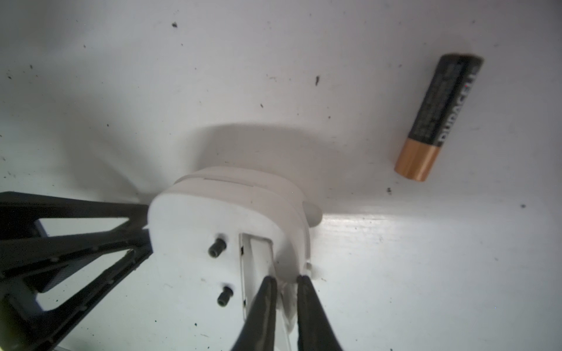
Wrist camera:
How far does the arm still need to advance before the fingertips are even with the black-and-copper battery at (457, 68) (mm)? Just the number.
19
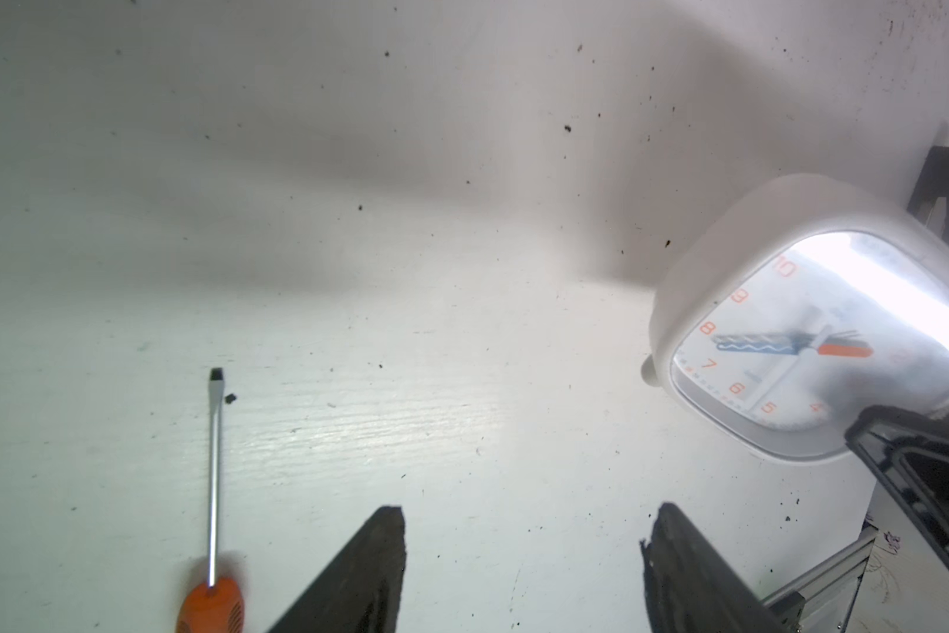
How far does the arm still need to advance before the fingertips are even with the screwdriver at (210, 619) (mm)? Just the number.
11
